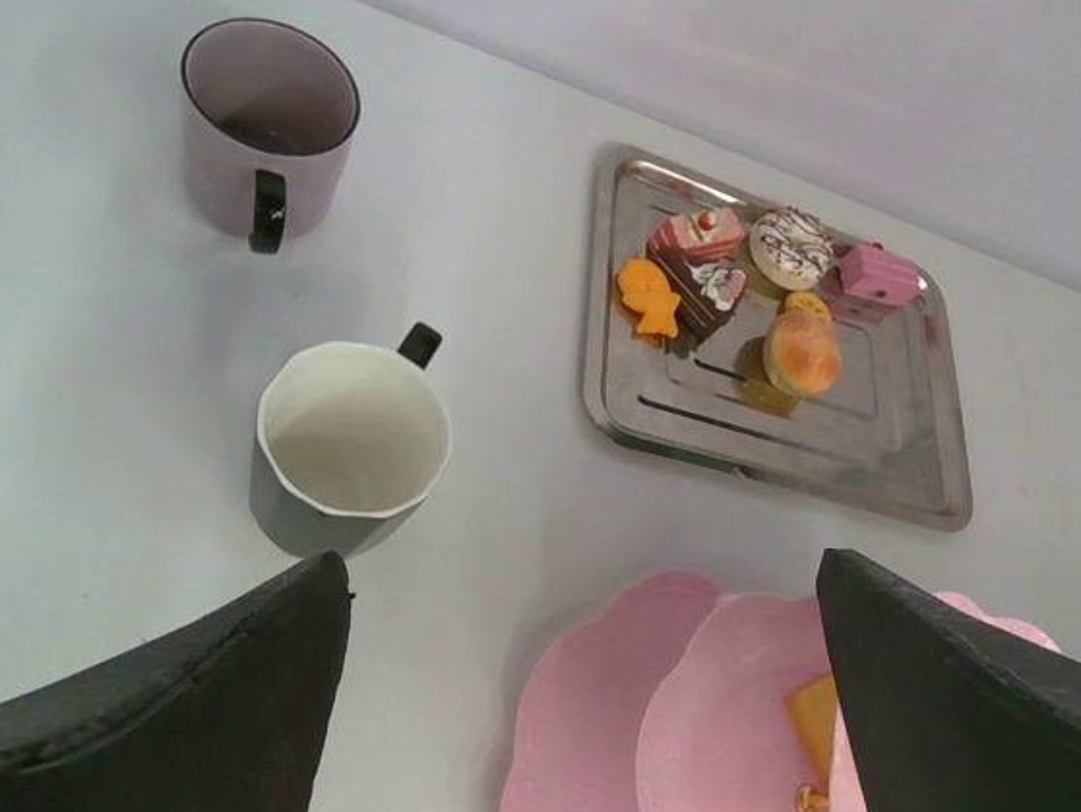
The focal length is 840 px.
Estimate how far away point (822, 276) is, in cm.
71.2
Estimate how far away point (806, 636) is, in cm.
42.5
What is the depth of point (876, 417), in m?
0.68
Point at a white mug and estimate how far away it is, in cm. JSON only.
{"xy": [351, 450], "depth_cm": 44.1}
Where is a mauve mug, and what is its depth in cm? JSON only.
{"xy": [272, 97], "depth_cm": 48.7}
